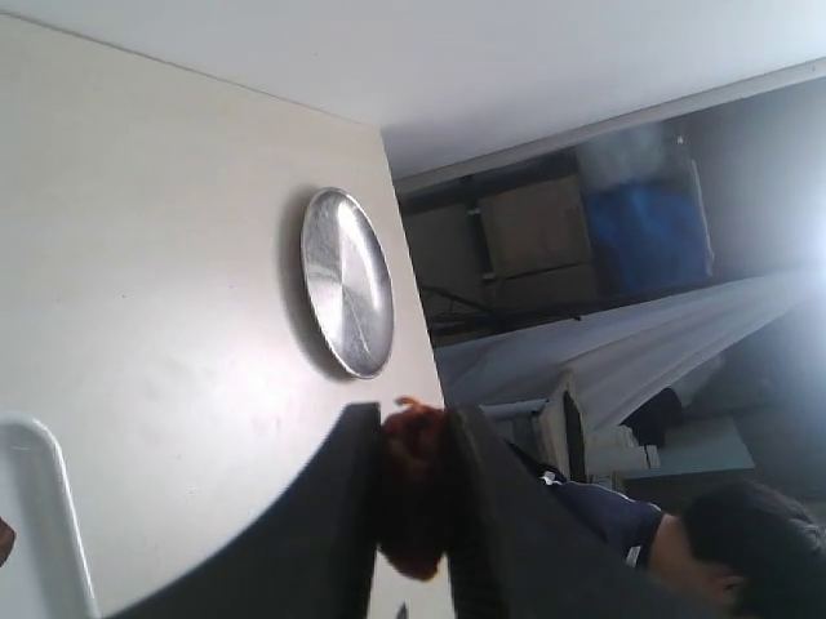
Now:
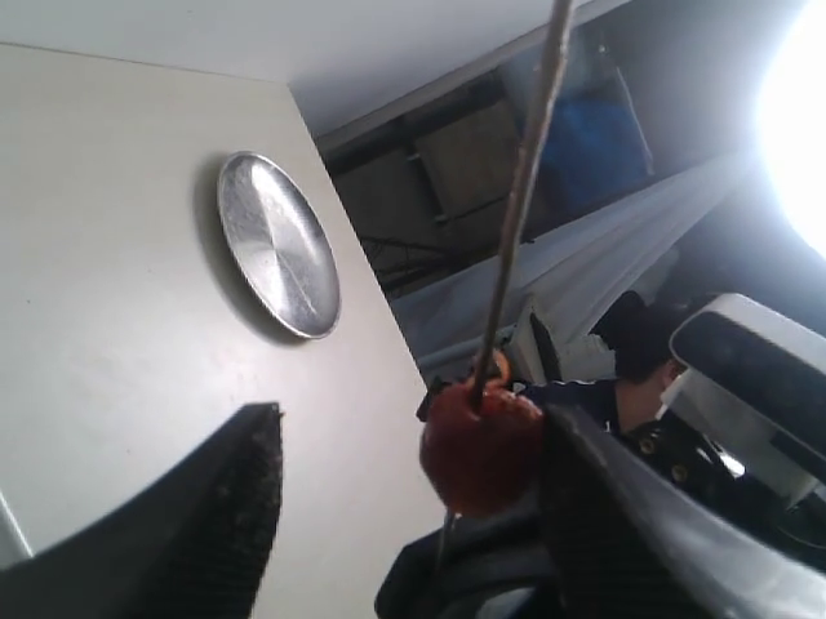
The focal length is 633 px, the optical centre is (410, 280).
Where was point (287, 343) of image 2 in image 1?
[336, 378]
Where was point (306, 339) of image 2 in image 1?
[354, 378]
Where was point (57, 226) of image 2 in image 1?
[161, 230]
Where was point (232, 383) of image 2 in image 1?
[281, 408]
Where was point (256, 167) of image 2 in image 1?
[341, 204]
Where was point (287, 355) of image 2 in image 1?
[334, 390]
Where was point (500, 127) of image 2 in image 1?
[565, 199]
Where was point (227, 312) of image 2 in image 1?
[289, 338]
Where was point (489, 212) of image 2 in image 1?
[539, 280]
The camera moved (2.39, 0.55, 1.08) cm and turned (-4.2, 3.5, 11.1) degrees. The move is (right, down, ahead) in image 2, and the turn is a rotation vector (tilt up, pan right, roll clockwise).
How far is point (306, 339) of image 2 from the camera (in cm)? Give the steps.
Same point in image 1: (354, 378)
Lens distortion: small
Without the rotation = (354, 378) rotated by (4.2, -3.5, -11.1) degrees = (331, 344)
Disparity in x = 331 − 306 = 25 px
Pixels from centre = 331 − 410 = -79 px
Depth = (focal length × move right − pixels from centre × move ahead) / disparity = (633 × 2.39 − (-79) × 1.08) / 25 = (1512.87 − (-85.32)) / 25 = 1598.19 / 25 = 63.9 cm
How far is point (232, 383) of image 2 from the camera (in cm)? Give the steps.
Same point in image 1: (281, 408)
Lens distortion: small
Without the rotation = (281, 408) rotated by (4.2, -3.5, -11.1) degrees = (265, 388)
Disparity in x = 265 − 232 = 33 px
Pixels from centre = 265 − 410 = -145 px
Depth = (focal length × move right − pixels from centre × move ahead) / disparity = (633 × 2.39 − (-145) × 1.08) / 33 = (1512.87 − (-156.6)) / 33 = 1669.47 / 33 = 50.6 cm
